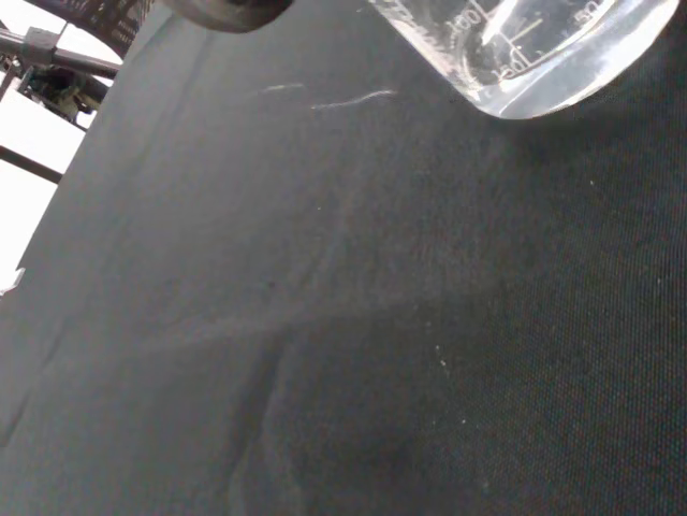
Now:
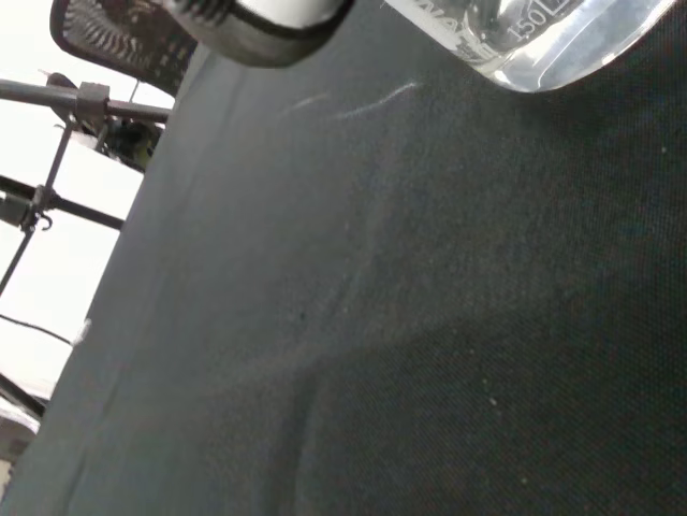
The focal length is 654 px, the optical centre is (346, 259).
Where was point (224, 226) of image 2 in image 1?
[187, 193]
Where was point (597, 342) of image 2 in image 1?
[528, 323]
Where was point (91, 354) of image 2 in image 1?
[27, 304]
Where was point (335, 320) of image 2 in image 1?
[304, 290]
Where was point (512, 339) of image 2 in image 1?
[462, 316]
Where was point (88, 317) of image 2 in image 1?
[21, 266]
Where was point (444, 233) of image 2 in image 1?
[410, 227]
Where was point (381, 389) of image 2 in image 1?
[347, 350]
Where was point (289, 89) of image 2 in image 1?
[260, 71]
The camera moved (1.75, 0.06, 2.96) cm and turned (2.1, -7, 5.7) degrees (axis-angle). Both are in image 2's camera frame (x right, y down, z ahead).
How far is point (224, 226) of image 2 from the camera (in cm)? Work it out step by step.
In image 1: (187, 193)
Lens distortion: small
Without the rotation = (187, 193) rotated by (-2.1, 7, -5.7) degrees = (265, 230)
Parallax in x = 265 − 224 = 41 px
Pixels from centre = 265 − 346 = -81 px
Depth = (focal length × move right − pixels from centre × move ahead) / parallax = (654 × 1.75 − (-81) × 2.96) / 41 = (1144.5 − (-239.76)) / 41 = 1384.26 / 41 = 33.8 cm
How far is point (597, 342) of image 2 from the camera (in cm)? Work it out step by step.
In image 1: (528, 323)
Lens distortion: small
Without the rotation = (528, 323) rotated by (-2.1, 7, -5.7) degrees = (625, 327)
Parallax in x = 625 − 597 = 28 px
Pixels from centre = 625 − 346 = 279 px
Depth = (focal length × move right − pixels from centre × move ahead) / parallax = (654 × 1.75 − 279 × 2.96) / 28 = (1144.5 − 825.84) / 28 = 318.66 / 28 = 11.4 cm
